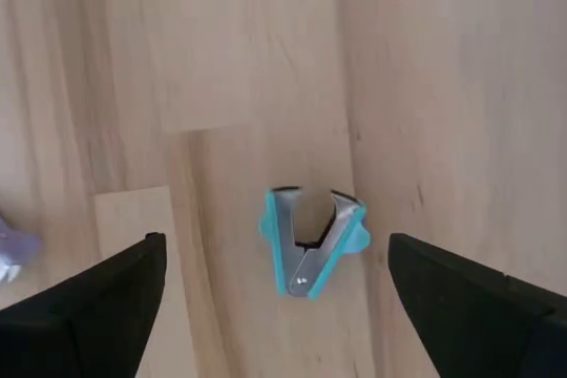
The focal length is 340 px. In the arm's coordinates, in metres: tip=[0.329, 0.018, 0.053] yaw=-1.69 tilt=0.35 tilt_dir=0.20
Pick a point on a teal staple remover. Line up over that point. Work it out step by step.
Teal staple remover: pixel (305, 271)
Going straight down, the gripper lands at: (285, 232)
Gap right in the image ≈ 0.009 m
Gap up in the image ≈ -0.018 m
Image right, in the arm's axes = (cos(yaw), sin(yaw)) = (cos(-1.69), sin(-1.69)) = (-0.119, -0.993)
Image up, in the arm's axes = (-sin(yaw), cos(yaw)) = (0.993, -0.119)
Move = gap right * image right + gap up * image up = 0.009 * (-0.119, -0.993) + (-0.018) * (0.993, -0.119) = (-0.019, -0.007) m
New position = tip + move = (0.329, 0.018) + (-0.019, -0.007) = (0.310, 0.011) m
Distance to move = sqrt((-0.019)^2 + (-0.007)^2) = 0.02025 m
Lined up already (within 0.02 m)? 0.02025 >= 0.02, so no
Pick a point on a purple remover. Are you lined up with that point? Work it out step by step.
Purple remover: pixel (0, 242)
Going straight down, the gripper lands at: (285, 232)
Gap right in the image ≈ -0.142 m
Gap up in the image ≈ -0.006 m
Image right, in the arm's axes = (cos(yaw), sin(yaw)) = (cos(-1.69), sin(-1.69)) = (-0.119, -0.993)
Image up, in the arm's axes = (-sin(yaw), cos(yaw)) = (0.993, -0.119)
Move = gap right * image right + gap up * image up = -0.142 * (-0.119, -0.993) + (-0.006) * (0.993, -0.119) = (0.011, 0.142) m
New position = tip + move = (0.329, 0.018) + (0.011, 0.142) = (0.340, 0.160) m
Distance to move = sqrt(0.011^2 + 0.142^2) = 0.142 m
Lined up (within 0.02 m)? 0.142 >= 0.02, so no
